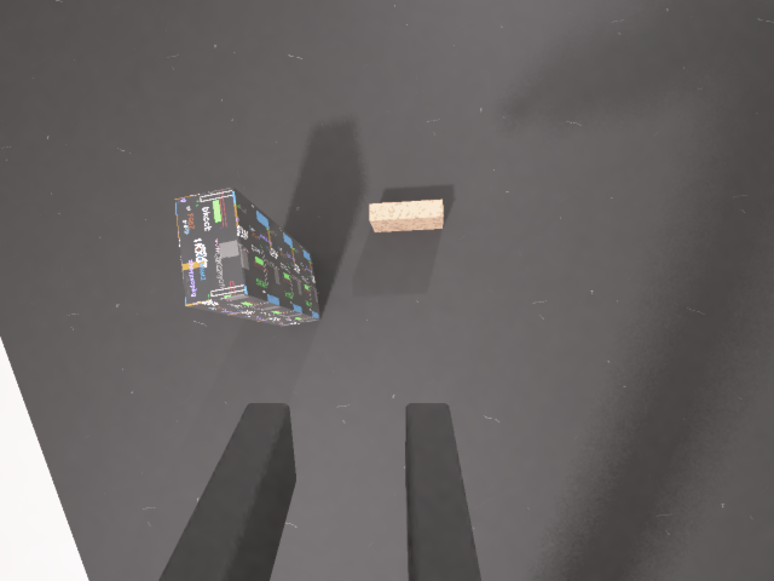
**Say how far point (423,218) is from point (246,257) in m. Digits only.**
0.179

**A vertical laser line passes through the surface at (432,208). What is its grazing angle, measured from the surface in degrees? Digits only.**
90

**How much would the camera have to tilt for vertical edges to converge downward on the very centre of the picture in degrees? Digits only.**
10

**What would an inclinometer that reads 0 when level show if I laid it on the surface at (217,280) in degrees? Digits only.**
0

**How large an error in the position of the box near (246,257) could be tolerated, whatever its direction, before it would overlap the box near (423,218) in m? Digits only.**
0.064

